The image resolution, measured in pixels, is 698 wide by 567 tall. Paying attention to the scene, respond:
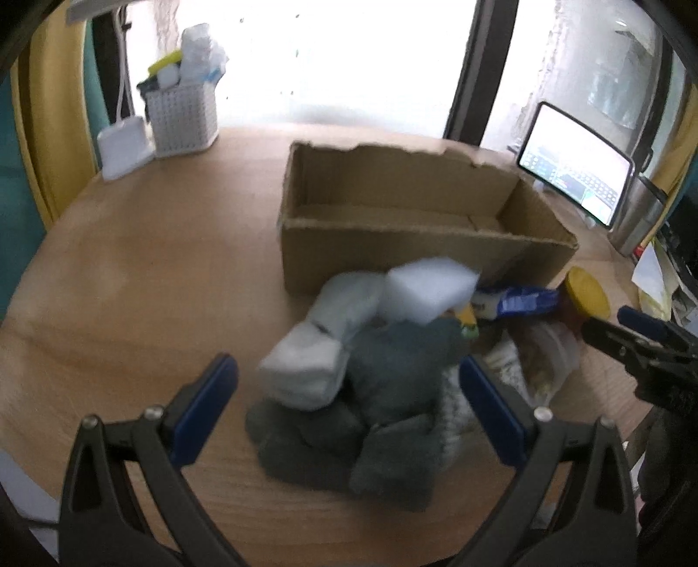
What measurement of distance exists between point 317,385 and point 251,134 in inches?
17.00

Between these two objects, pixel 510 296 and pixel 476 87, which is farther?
pixel 476 87

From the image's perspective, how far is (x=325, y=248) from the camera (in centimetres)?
15.6

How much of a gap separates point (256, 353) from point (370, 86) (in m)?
0.54

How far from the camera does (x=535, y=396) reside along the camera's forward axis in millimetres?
140

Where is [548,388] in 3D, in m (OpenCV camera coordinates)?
(0.143, 0.075, 0.140)

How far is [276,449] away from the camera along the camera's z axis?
4.66 inches

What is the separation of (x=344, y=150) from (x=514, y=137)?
1.773 feet

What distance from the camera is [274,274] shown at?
205 mm

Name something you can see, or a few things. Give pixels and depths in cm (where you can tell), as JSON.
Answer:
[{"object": "empty cardboard box", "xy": [392, 244], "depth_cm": 15.7}, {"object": "white sponge block", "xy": [429, 290], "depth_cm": 12.8}, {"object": "blue packet", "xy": [518, 301], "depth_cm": 15.6}, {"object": "stand", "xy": [575, 172]}, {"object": "steel tumbler", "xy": [636, 214]}, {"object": "white basket", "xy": [181, 116], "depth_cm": 28.0}]

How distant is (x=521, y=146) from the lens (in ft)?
1.30

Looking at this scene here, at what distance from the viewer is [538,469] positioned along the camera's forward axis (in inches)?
1.62

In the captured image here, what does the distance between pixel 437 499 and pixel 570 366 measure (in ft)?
0.44

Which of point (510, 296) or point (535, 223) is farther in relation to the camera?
point (535, 223)

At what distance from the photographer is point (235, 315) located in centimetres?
17.8

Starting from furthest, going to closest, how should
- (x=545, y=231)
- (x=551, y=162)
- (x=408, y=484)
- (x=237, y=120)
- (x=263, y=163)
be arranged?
1. (x=237, y=120)
2. (x=551, y=162)
3. (x=263, y=163)
4. (x=545, y=231)
5. (x=408, y=484)

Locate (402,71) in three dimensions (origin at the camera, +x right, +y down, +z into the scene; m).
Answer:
(0.114, -0.435, 0.418)

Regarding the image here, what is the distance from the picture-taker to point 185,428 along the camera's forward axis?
61mm
